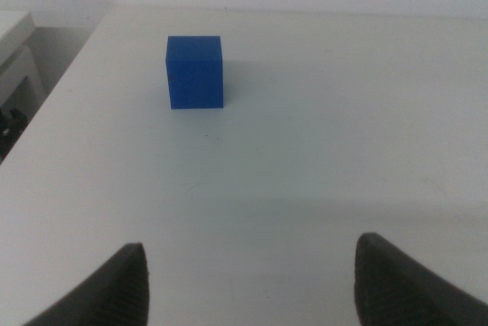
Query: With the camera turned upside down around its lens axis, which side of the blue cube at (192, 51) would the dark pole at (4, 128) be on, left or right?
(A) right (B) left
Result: (A) right
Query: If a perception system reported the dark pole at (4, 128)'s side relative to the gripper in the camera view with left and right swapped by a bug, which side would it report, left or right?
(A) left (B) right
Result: (B) right
